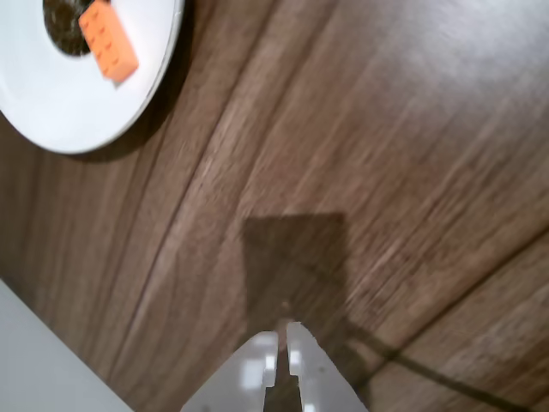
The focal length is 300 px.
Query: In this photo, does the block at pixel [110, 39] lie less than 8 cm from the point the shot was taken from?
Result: no
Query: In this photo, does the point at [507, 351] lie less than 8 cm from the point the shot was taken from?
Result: no
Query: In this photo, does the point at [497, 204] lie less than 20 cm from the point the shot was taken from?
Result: yes
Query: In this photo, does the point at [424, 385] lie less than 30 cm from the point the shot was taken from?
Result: yes
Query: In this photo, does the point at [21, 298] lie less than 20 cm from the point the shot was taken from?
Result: no
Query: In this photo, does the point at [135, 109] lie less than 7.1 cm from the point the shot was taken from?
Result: no
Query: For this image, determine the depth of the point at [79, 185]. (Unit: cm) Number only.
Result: 22
